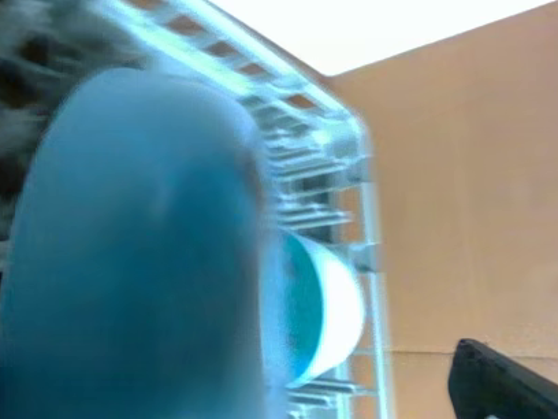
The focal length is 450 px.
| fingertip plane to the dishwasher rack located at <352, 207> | 37.7 cm |
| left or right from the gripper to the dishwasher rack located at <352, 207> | right |
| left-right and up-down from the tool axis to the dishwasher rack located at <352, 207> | 13.2 cm to the right / 12.1 cm down |
